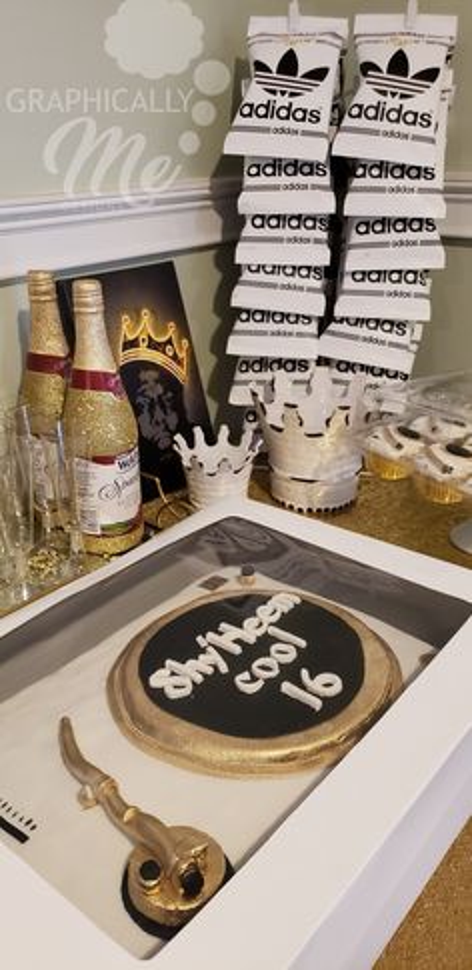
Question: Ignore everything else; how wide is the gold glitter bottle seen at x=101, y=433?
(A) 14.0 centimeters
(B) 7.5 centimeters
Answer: (B)

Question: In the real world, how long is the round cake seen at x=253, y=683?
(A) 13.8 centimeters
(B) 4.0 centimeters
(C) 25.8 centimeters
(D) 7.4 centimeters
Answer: (C)

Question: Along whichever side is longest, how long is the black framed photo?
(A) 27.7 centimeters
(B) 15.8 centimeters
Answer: (A)

